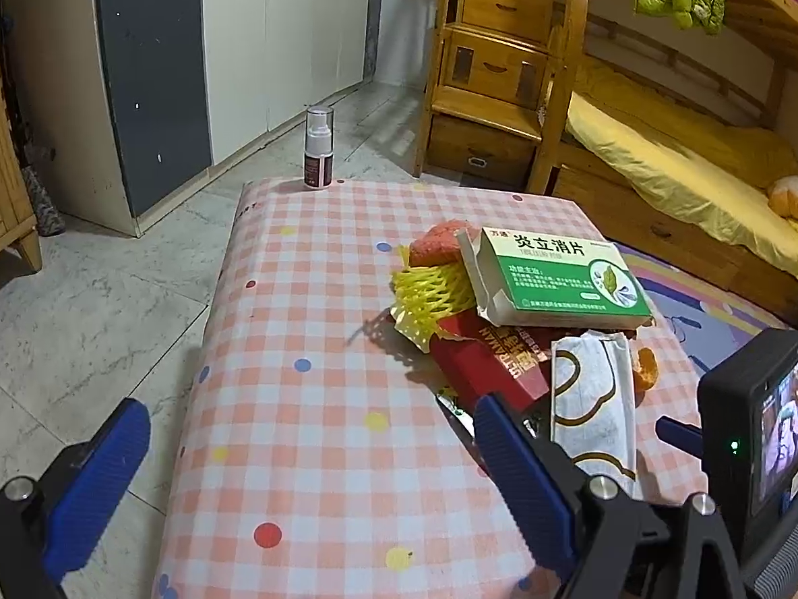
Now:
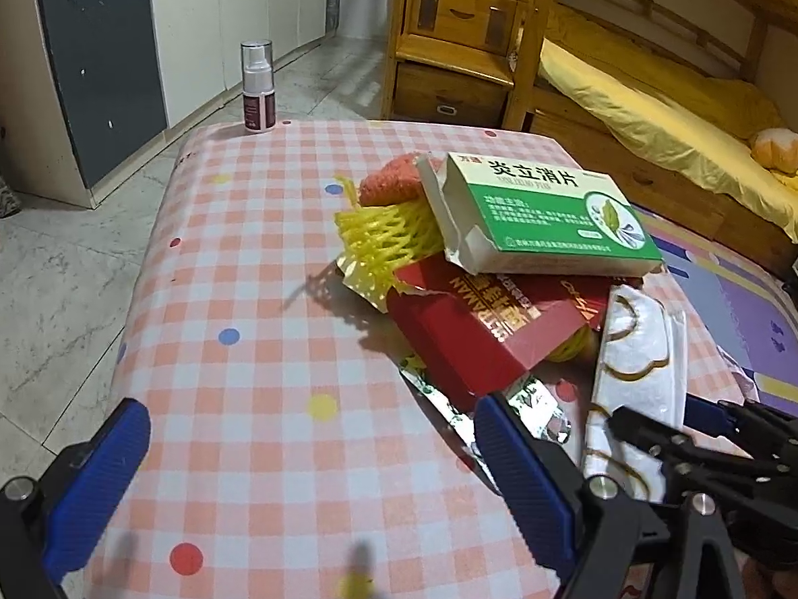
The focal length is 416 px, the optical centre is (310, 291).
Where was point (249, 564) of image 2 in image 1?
[318, 539]
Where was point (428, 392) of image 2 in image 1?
[459, 414]
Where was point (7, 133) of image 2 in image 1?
[57, 155]
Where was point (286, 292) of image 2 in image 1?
[347, 332]
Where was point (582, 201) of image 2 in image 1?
[587, 268]
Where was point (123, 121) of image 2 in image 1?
[171, 155]
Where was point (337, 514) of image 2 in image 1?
[386, 502]
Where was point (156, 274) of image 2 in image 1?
[235, 310]
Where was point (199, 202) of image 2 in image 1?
[269, 250]
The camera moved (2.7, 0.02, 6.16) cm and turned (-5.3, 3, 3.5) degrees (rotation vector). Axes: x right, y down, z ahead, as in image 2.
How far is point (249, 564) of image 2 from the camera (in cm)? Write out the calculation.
Same point in image 1: (318, 539)
Lens distortion: too large to triangulate
Depth ≈ 14.6 cm
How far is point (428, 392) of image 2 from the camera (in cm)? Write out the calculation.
Same point in image 1: (459, 414)
Lens distortion: too large to triangulate
Depth ≈ 19.8 cm
